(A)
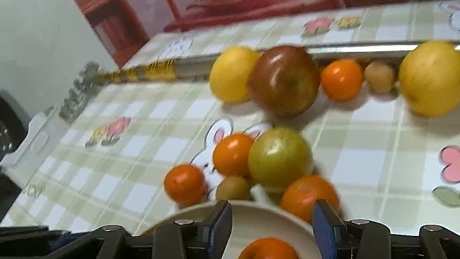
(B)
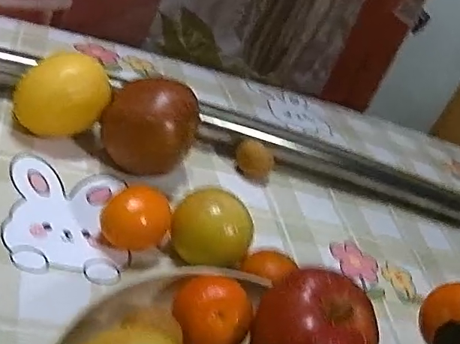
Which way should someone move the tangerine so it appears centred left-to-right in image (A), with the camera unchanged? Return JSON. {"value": "left"}
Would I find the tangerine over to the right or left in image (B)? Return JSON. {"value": "left"}
